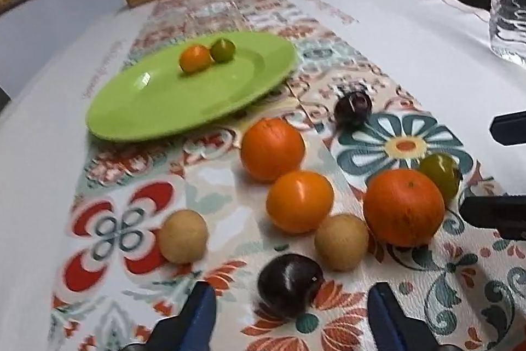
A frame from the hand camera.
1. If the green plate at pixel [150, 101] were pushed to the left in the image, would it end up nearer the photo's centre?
no
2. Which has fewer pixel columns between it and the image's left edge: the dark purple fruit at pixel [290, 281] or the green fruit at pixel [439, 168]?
the dark purple fruit
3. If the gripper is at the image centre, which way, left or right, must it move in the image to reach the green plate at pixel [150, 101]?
left
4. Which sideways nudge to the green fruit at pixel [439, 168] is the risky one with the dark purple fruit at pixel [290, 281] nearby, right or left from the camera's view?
left
